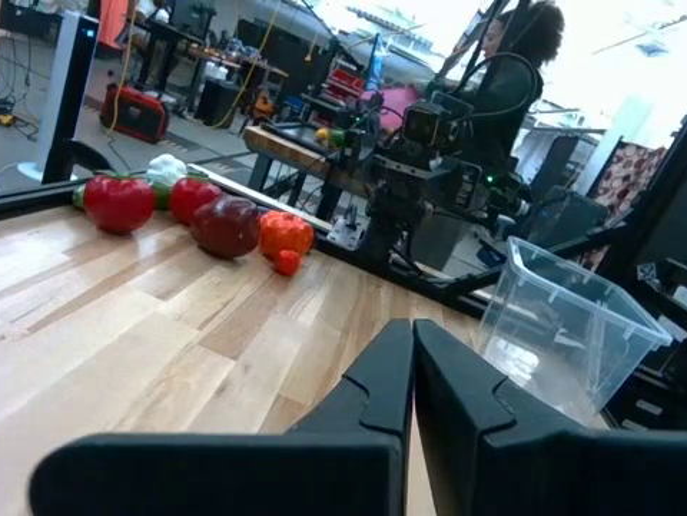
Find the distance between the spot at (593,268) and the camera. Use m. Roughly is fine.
0.74 m
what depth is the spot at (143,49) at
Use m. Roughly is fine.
4.75 m
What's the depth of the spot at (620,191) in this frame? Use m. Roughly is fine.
3.94 m
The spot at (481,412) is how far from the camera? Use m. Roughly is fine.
0.06 m
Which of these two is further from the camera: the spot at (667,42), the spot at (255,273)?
The spot at (667,42)
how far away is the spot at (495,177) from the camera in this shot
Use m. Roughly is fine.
0.59 m
